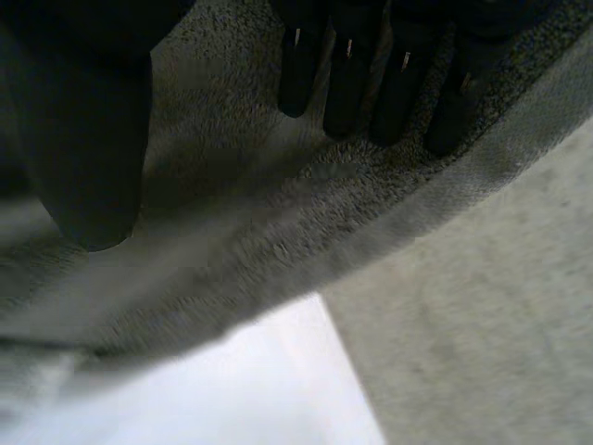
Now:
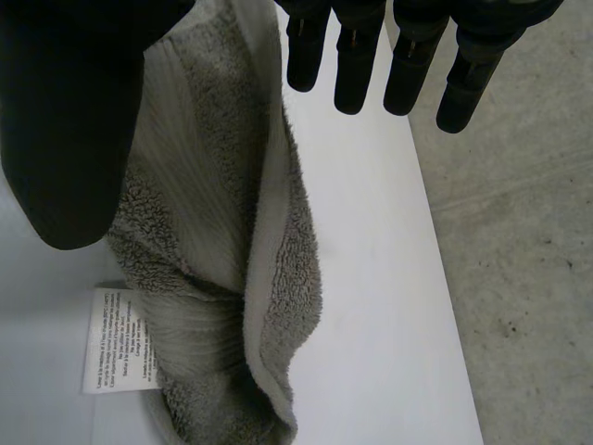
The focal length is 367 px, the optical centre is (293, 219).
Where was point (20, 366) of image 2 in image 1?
out of view
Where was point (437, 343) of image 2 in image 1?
[292, 300]
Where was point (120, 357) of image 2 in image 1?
out of view
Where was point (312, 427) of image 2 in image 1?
[171, 431]
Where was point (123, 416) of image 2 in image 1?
out of view
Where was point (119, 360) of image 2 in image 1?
out of view
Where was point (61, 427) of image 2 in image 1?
out of view
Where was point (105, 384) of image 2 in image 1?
out of view
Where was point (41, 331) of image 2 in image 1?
out of view
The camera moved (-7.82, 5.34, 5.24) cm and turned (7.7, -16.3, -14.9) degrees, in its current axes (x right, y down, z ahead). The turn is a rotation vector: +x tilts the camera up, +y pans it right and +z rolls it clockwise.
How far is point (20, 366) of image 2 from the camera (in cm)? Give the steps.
Match in image 1: out of view, so can't triangulate
Depth by eye ≈ 14.1 cm
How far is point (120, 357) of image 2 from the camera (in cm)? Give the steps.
Match in image 1: out of view, so can't triangulate
Depth by eye ≈ 16.8 cm
